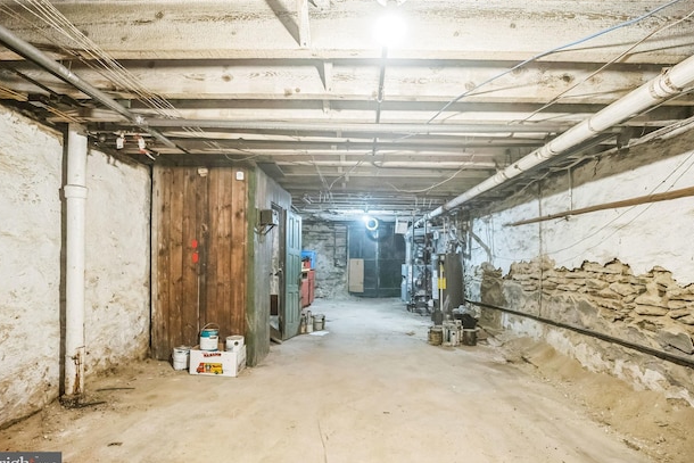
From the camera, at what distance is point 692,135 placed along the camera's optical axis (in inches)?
97.4

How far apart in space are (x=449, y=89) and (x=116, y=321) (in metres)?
3.73

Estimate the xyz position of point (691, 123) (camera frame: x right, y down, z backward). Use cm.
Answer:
(252, -79, -245)

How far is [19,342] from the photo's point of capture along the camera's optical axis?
240 centimetres

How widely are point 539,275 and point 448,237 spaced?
3.63m

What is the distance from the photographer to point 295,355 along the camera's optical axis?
169 inches

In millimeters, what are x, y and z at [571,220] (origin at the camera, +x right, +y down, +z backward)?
(2541, -127, -3766)

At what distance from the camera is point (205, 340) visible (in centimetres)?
350

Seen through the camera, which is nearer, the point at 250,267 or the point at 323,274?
the point at 250,267

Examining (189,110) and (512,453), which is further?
(189,110)

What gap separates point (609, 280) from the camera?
3183 mm

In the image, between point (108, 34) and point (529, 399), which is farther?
point (529, 399)

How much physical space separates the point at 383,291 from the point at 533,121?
858 centimetres

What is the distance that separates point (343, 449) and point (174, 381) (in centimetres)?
197

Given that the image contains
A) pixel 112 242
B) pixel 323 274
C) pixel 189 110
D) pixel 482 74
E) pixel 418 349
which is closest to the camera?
pixel 482 74

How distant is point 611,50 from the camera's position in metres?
1.85

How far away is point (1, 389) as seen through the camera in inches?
88.8

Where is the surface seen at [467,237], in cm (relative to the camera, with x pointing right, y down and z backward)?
(259, 13, -719)

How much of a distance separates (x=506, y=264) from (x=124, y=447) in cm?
522

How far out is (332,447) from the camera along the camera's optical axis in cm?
218

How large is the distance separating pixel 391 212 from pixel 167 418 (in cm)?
657

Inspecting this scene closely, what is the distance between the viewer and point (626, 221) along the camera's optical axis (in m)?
3.01

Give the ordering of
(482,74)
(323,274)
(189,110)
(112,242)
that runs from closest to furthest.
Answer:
1. (482,74)
2. (189,110)
3. (112,242)
4. (323,274)
